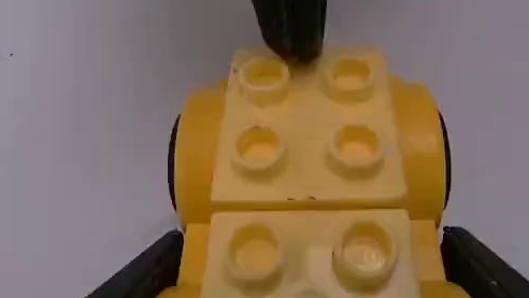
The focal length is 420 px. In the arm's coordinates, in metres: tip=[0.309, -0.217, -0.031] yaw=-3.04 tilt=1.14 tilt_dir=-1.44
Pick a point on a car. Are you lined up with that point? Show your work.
Car: at (310, 160)
Going straight down, the gripper lands at: (316, 253)
Gap right in the picture ~ 0.002 m
Gap up in the picture ~ 0.005 m
Picture right, in the arm's axes = (cos(yaw), sin(yaw)) = (cos(-3.04), sin(-3.04)) = (-0.995, -0.101)
Picture up, in the arm's axes = (-sin(yaw), cos(yaw)) = (0.101, -0.995)
Move = gap right * picture right + gap up * picture up = 0.002 * (-0.995, -0.101) + 0.005 * (0.101, -0.995) = (-0.001, -0.005) m
Goal = tip + move = (0.309, -0.217) + (-0.001, -0.005) = (0.308, -0.222) m
Distance to move = sqrt((-0.001)**2 + (-0.005)**2) = 0.005 m
Lined up (within 0.02 m)? 0.005 < 0.02, so yes
